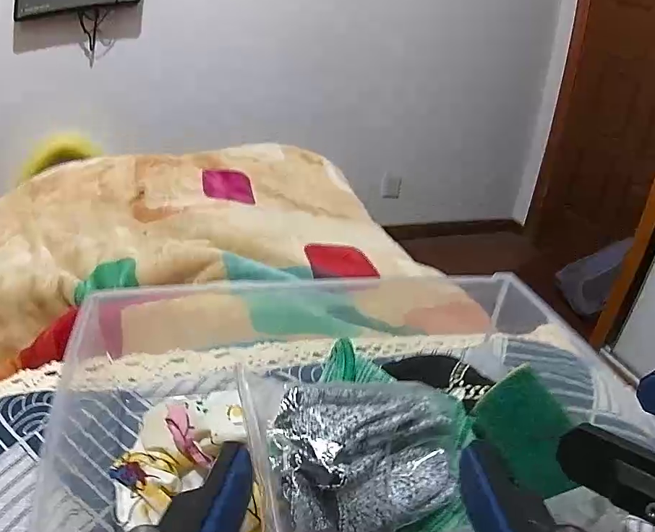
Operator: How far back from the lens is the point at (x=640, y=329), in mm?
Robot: Roughly 1100mm
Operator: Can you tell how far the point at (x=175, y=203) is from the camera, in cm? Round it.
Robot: Roughly 62cm
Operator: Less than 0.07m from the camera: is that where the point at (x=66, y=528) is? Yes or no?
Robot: No
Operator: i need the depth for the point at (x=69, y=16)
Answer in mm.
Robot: Roughly 1007mm
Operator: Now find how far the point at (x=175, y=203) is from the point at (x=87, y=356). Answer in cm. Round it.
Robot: Roughly 47cm
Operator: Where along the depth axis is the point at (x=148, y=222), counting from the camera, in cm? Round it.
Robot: Roughly 58cm
